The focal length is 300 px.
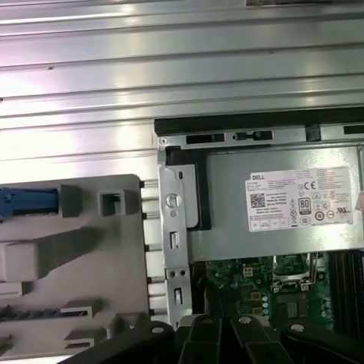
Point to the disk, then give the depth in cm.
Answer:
[10,202], 25.9 cm

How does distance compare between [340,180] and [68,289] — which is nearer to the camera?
[340,180]

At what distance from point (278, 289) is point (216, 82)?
26.7 centimetres

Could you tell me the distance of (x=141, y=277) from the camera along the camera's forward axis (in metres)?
0.368

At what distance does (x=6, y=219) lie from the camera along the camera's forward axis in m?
0.376

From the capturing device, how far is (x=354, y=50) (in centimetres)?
37.9

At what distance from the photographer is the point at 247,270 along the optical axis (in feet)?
1.120

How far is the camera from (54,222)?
37.4 centimetres

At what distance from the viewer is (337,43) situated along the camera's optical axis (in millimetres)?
381

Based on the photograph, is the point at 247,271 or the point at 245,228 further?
the point at 247,271

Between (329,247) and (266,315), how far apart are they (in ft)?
0.567

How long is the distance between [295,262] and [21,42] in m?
0.444

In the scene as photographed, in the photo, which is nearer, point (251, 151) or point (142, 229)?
point (251, 151)

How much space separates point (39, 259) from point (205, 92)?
26.8 cm

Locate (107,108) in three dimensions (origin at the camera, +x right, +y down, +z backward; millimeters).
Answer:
(-94, -94, -390)

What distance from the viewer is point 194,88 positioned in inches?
15.18

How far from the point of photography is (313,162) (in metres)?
0.215

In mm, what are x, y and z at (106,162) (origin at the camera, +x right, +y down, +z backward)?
(-94, -24, -385)
